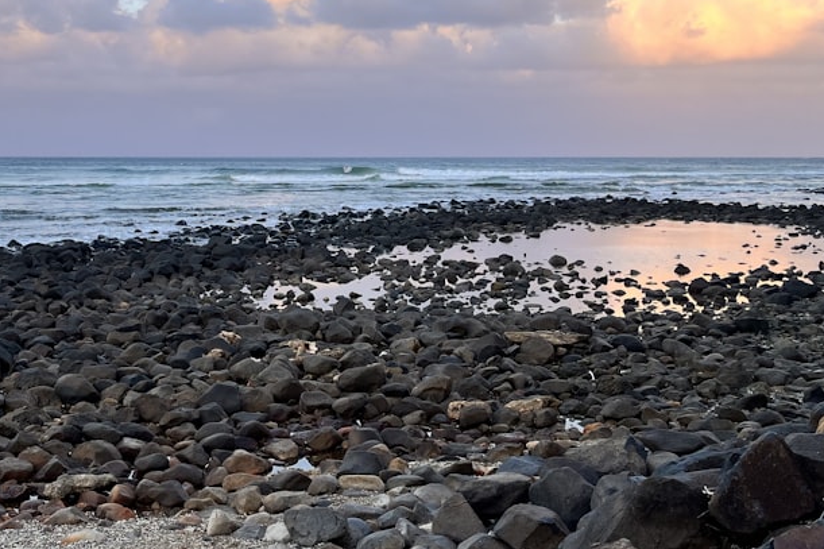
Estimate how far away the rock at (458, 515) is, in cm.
494.9
